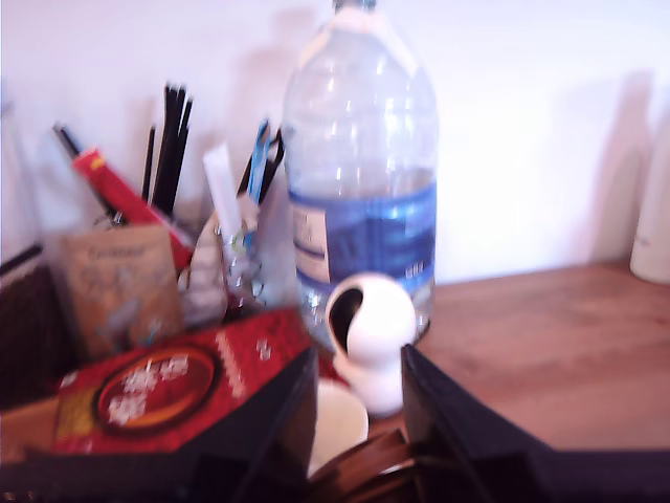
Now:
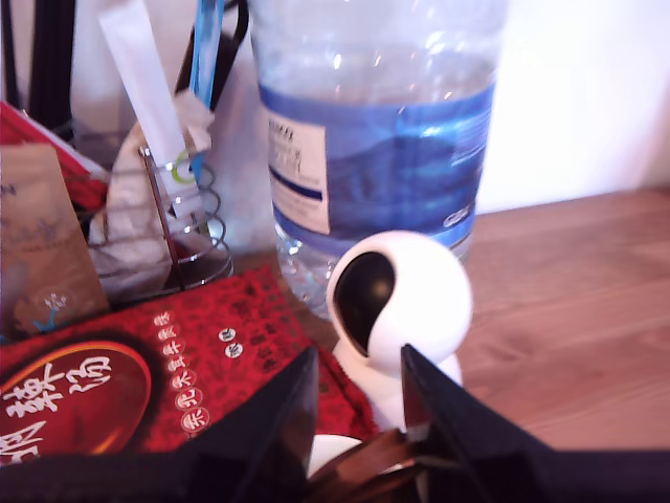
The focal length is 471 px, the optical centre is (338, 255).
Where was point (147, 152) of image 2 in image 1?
[218, 232]
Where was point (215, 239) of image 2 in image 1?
[255, 293]
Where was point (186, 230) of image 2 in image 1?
[237, 284]
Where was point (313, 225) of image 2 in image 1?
[320, 278]
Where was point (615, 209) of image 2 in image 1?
[565, 278]
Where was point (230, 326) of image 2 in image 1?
[263, 341]
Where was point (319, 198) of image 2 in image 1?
[323, 258]
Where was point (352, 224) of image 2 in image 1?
[344, 275]
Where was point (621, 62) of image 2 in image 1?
[550, 170]
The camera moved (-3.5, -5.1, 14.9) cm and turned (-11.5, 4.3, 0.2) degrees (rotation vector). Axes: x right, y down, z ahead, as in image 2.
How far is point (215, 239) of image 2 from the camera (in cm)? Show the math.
In image 1: (255, 293)
Lens distortion: small
Corrected for the turn = (255, 293) rotated by (11.5, -4.3, -0.2) degrees = (217, 198)
Disparity in y = 198 - 239 = -41 px
Pixels from centre = 198 - 255 = -57 px
Depth = (focal length * move down - pixels from centre * move ahead) / disparity = (471 * (-5.1) - (-57) * 14.9) / (-41) = (-2402.1 - (-849.3)) / (-41) = -1552.8 / (-41) = 37.9 cm
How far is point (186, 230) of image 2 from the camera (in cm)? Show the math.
In image 1: (237, 284)
Lens distortion: small
Corrected for the turn = (237, 284) rotated by (11.5, -4.3, -0.2) degrees = (198, 189)
Disparity in y = 189 - 230 = -41 px
Pixels from centre = 189 - 255 = -66 px
Depth = (focal length * move down - pixels from centre * move ahead) / disparity = (471 * (-5.1) - (-66) * 14.9) / (-41) = (-2402.1 - (-983.4)) / (-41) = -1418.7 / (-41) = 34.6 cm
